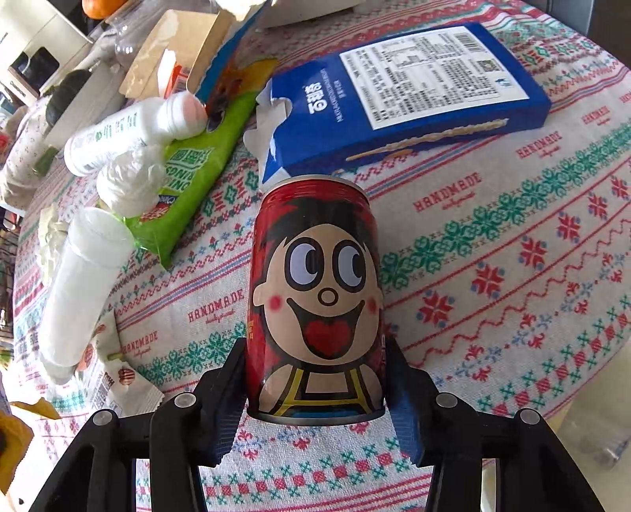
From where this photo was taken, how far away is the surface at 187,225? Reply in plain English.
Approximately 17.9 cm.
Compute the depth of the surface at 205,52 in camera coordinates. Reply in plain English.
Roughly 12.0 cm from the viewpoint.
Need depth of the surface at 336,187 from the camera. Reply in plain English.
Estimated at 9.8 cm.
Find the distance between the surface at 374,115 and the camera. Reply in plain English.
I'd say 12.3 cm.
